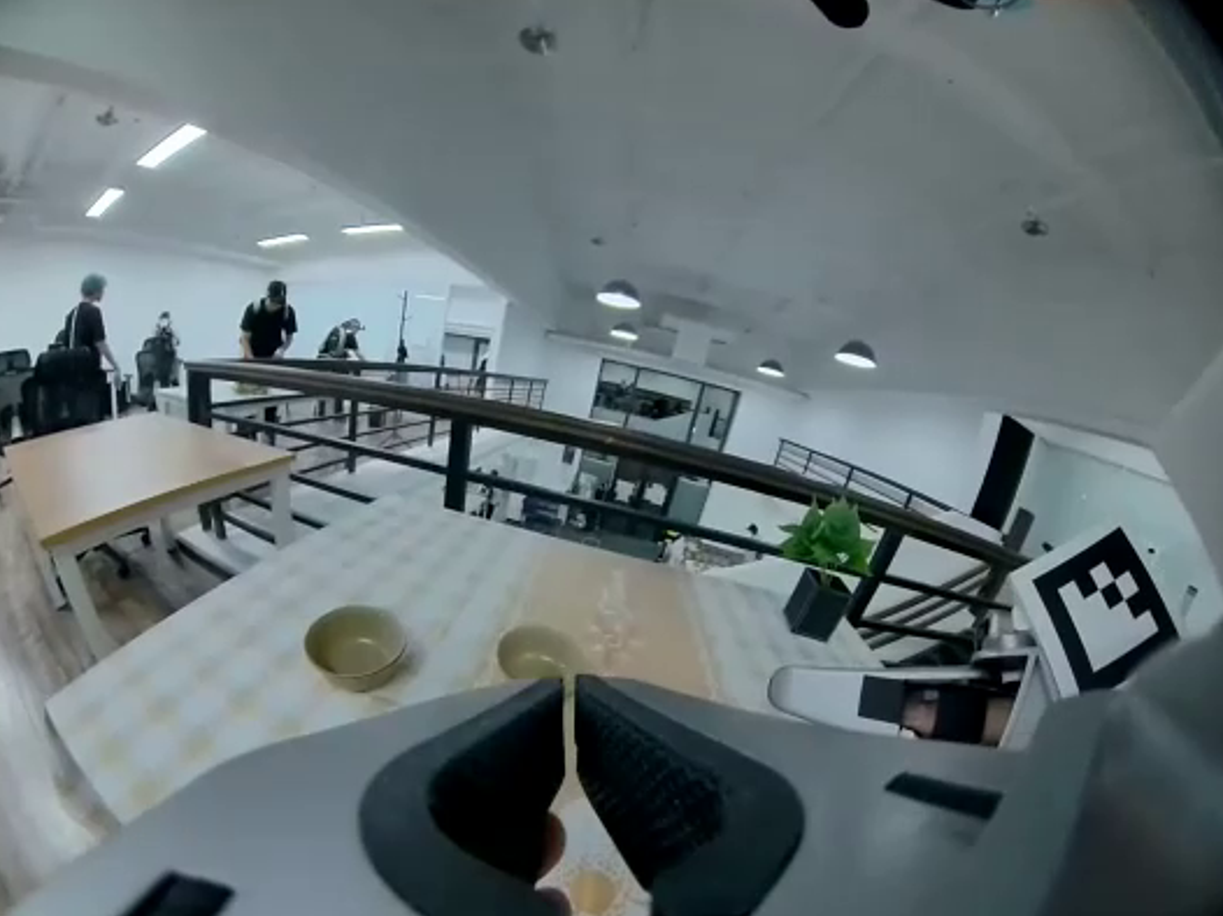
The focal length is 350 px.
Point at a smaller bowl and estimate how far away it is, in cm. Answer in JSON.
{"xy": [531, 654], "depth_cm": 44.6}
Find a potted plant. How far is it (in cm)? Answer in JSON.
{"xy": [831, 542], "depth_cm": 50.9}
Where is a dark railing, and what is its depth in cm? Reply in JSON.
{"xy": [433, 401], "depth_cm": 96.2}
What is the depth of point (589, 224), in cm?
343.3
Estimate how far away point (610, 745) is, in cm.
8.4
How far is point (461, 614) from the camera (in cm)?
50.8
